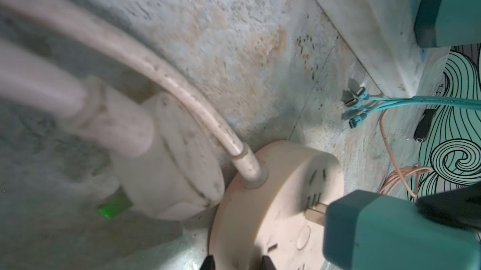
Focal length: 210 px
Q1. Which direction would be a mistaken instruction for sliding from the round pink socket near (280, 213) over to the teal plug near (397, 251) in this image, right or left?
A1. left

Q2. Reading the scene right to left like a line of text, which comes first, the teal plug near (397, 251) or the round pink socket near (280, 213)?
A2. the teal plug

